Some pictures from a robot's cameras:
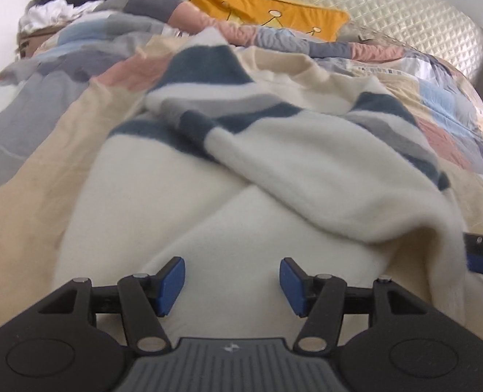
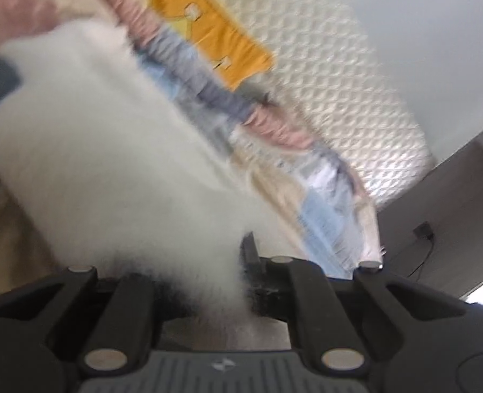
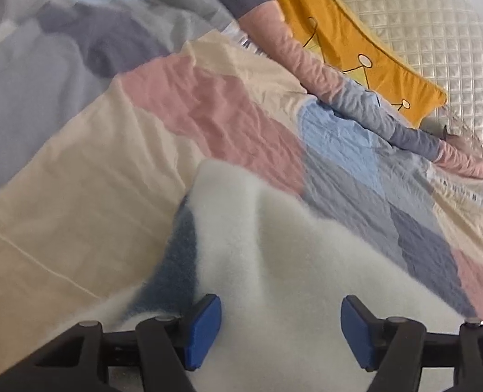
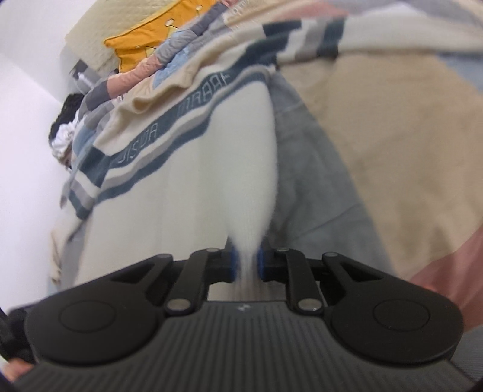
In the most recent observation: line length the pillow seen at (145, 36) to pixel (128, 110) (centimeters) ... 63.1
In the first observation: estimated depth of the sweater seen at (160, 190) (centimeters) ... 21.8
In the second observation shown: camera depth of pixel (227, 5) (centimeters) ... 118.5
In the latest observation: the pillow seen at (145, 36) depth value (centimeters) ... 81.8
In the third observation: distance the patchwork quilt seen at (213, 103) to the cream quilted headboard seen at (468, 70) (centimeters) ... 104.1
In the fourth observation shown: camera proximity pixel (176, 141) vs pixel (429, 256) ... pixel (429, 256)
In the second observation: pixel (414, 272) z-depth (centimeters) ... 195.9
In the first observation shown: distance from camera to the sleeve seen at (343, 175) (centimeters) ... 25.6
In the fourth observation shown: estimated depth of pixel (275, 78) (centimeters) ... 33.0
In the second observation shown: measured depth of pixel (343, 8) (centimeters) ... 127.0
